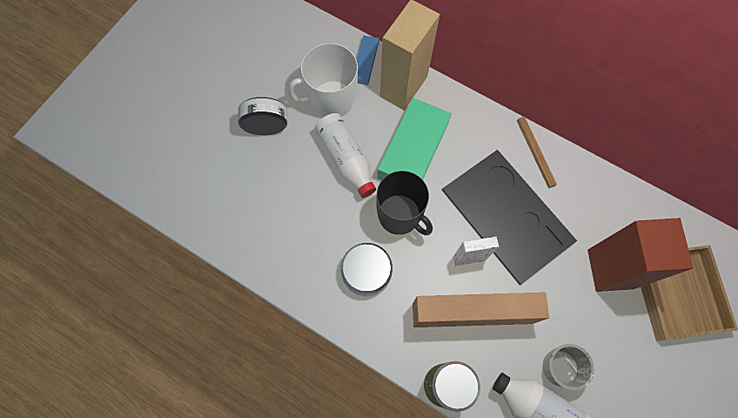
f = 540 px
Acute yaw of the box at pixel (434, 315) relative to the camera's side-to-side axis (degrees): 2
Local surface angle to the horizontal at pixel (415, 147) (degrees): 0
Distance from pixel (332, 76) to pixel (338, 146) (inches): 6.5
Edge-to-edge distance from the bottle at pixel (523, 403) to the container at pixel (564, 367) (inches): 0.5
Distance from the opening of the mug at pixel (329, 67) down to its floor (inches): 4.2
